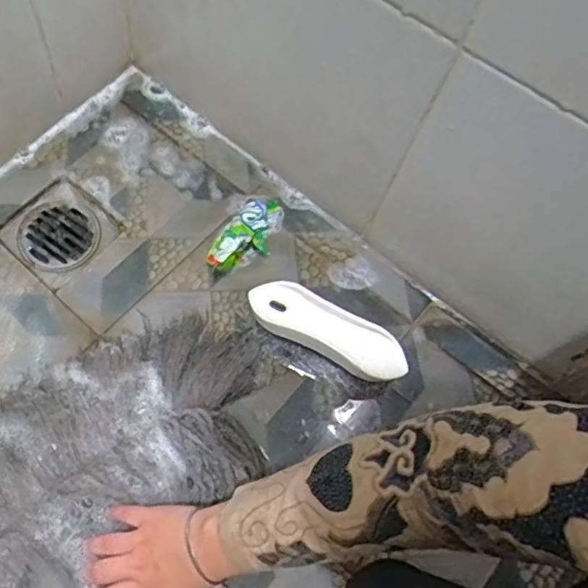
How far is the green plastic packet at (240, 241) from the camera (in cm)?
68.5
